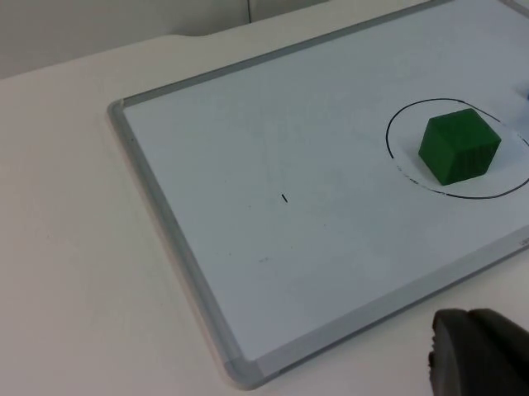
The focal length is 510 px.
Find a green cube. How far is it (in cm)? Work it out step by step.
Pixel: (459, 144)
Edges: (451, 114), (468, 178)
Apparent size = sqrt((468 - 451)**2 + (178 - 114)**2) = 66 px
Physical size ~ 6.7 cm
Distance = focal length * physical size / apparent size = 510 * 6.7 / 66 = 51.8 cm
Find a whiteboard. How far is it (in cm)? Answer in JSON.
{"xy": [307, 219], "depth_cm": 49.1}
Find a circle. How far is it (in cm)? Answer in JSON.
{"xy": [506, 176], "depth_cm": 51.5}
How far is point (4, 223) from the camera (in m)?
0.50
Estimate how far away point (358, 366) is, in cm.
39.6
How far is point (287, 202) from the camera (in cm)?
50.5
